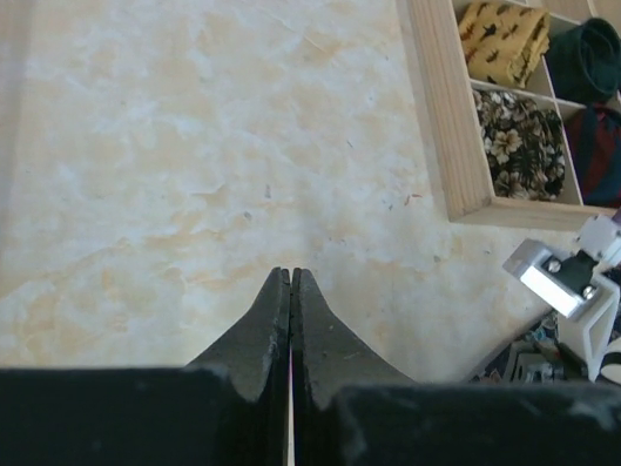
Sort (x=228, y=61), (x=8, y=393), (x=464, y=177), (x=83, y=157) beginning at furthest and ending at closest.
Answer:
(x=464, y=177) → (x=228, y=61) → (x=83, y=157) → (x=8, y=393)

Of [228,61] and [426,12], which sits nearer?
[228,61]

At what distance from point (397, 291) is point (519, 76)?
229 mm

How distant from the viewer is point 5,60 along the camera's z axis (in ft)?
1.024

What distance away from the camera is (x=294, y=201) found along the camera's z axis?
0.379 m

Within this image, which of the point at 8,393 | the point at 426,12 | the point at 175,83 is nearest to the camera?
the point at 8,393

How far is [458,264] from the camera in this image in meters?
0.434

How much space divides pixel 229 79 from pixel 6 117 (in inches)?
6.21

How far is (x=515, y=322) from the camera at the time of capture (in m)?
0.444

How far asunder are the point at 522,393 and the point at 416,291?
0.378 meters

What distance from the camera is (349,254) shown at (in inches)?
15.24

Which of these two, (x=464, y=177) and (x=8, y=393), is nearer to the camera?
(x=8, y=393)

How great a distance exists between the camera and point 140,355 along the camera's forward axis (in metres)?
0.299

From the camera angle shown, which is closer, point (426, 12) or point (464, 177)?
point (464, 177)

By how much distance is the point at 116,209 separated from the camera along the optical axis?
317 mm

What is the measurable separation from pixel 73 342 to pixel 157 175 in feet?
0.387

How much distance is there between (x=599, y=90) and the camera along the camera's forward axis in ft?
1.601

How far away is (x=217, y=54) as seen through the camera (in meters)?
0.386

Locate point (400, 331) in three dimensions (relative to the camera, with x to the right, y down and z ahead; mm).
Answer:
(68, 74, 388)

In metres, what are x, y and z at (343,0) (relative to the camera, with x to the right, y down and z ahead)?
(0.030, -0.217, 0.467)

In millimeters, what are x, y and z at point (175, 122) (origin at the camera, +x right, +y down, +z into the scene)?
(-96, -78, 353)

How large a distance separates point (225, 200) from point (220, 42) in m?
0.133

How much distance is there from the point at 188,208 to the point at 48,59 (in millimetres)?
136
